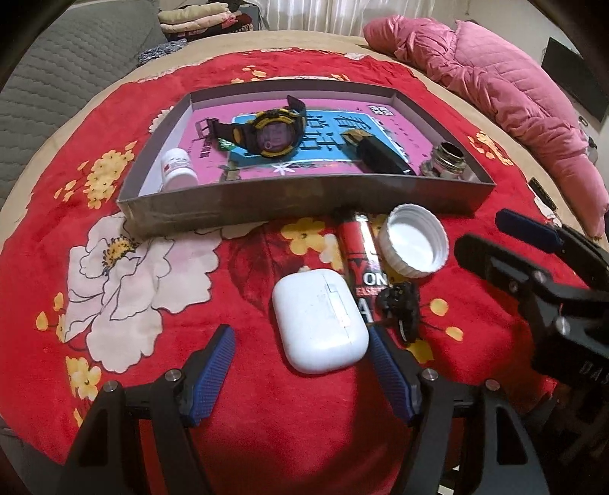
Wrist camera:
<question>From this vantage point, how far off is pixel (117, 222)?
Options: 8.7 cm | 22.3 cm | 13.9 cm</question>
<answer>13.9 cm</answer>
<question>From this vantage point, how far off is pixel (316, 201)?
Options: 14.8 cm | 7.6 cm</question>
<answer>14.8 cm</answer>
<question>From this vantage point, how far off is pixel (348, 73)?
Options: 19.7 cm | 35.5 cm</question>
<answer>35.5 cm</answer>
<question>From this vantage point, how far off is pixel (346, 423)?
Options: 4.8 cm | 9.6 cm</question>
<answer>9.6 cm</answer>
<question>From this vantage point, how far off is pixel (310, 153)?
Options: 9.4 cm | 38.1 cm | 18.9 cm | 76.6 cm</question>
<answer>18.9 cm</answer>
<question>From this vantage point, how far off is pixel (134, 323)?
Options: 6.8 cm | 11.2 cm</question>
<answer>11.2 cm</answer>
